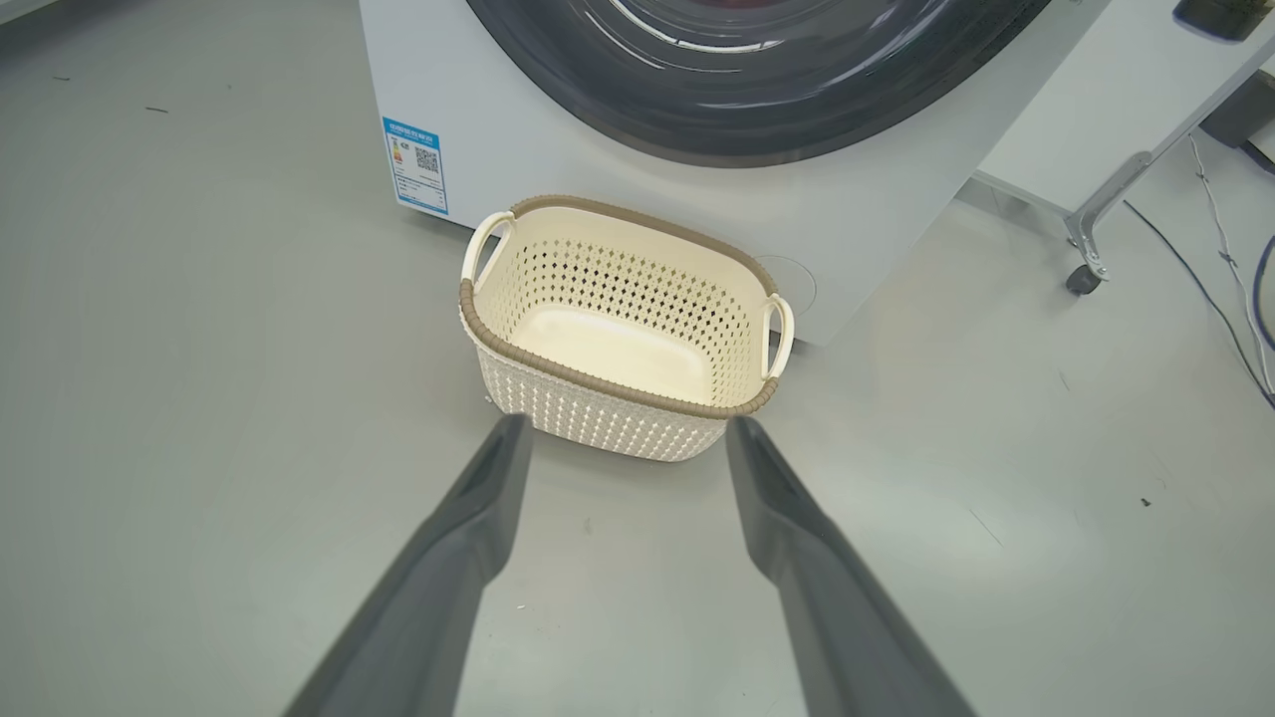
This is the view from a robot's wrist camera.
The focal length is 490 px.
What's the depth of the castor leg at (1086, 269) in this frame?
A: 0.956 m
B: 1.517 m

A: 0.956 m

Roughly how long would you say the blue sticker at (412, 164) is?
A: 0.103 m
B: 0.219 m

A: 0.103 m

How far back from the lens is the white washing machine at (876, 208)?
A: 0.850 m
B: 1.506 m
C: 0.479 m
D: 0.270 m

C: 0.479 m

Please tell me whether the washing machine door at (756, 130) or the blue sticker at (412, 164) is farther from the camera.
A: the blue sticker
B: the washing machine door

A: the blue sticker

